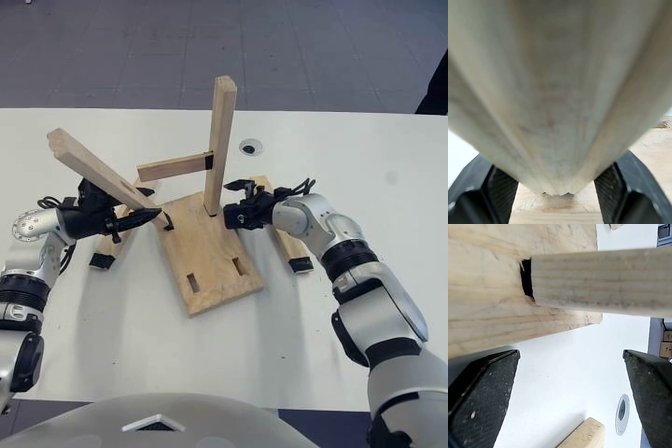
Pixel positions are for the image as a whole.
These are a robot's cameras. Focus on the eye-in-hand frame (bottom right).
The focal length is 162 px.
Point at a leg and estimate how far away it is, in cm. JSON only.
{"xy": [639, 284], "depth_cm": 5.3}
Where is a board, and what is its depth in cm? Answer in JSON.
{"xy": [473, 271], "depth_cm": 5.3}
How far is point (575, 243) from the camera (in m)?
0.098
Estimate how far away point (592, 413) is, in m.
0.170
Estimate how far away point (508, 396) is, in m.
0.085
